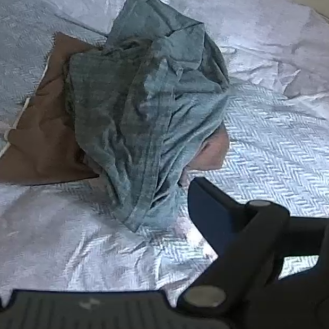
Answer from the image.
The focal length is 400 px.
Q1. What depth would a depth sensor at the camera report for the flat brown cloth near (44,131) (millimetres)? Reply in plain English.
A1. That's 684 millimeters.

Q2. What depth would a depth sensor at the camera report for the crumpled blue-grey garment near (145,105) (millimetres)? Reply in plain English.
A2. That's 580 millimeters.

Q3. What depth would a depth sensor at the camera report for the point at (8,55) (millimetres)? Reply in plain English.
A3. That's 789 millimeters.

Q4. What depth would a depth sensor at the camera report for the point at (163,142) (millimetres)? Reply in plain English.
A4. That's 546 millimeters.

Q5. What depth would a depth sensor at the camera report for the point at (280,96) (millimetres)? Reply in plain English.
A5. That's 678 millimeters.

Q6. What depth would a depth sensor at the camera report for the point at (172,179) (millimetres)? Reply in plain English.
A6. That's 537 millimeters.

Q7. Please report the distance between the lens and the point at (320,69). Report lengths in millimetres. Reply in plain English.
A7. 737 millimeters, roughly.

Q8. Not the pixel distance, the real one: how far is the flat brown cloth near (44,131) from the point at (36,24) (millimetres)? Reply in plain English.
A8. 284 millimeters

